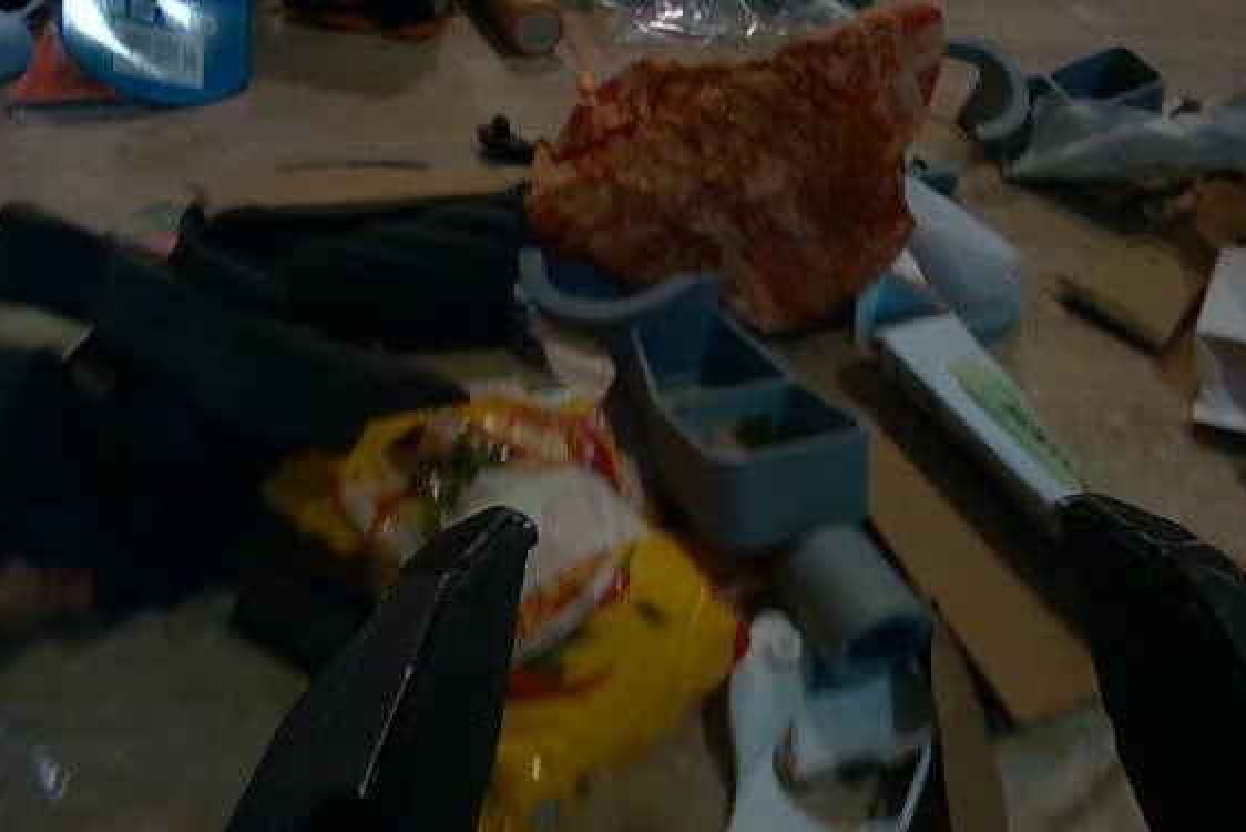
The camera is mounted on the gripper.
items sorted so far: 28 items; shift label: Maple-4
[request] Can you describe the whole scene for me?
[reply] A pale, wood-like surface is strewn with mixed items in low light, including a shiny yellow packet, a reddish-brown patterned item and some grey-blue plastic pieces. Dark objects fill the left side, while a slim white box and bits of cardboard lie on the right. Two black gripper jaws reach in from the bottom.
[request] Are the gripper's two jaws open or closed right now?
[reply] The two black jaws are open, with a wide gap between them.
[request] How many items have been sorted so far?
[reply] 28 items
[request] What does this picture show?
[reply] It shows a dim, cluttered surface with packets, grey plastic parts and cardboard, seen from just behind a black gripper.
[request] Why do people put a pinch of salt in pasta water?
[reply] Salt seasons the pasta from within as it cooks.
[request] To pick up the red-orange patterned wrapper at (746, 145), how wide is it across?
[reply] About 128mm.
